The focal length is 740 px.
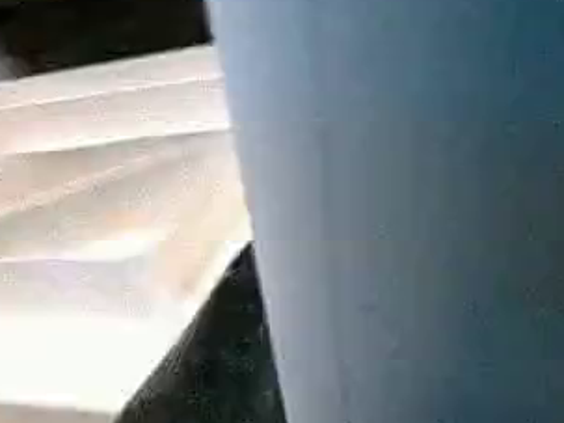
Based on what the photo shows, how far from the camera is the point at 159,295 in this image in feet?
1.127

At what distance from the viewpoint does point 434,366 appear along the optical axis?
0.178ft

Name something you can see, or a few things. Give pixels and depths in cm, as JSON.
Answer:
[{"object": "leg", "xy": [553, 146], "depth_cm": 4.1}]

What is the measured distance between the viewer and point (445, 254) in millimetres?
48

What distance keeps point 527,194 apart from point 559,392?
0.018 metres

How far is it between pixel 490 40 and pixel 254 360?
4.6cm

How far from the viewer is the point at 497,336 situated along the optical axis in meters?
0.050

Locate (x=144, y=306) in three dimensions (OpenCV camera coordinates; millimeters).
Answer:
(-60, 42, 347)

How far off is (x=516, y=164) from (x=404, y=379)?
2.1 cm

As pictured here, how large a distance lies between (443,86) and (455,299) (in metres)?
0.016

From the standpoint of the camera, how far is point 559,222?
4.4 centimetres

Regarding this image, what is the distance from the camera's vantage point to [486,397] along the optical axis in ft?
0.178

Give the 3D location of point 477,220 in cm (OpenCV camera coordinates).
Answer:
(1.2, 0.1, 4.5)

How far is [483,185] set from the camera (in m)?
0.044

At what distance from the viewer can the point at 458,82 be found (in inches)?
1.60
